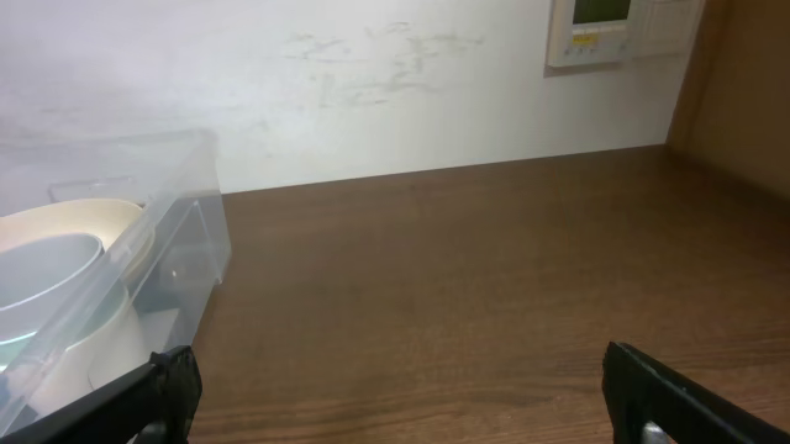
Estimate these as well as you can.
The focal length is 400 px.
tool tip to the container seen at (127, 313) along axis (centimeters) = 10.8
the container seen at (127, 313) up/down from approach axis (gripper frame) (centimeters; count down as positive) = +6.9
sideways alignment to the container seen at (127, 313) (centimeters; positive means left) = +14.8
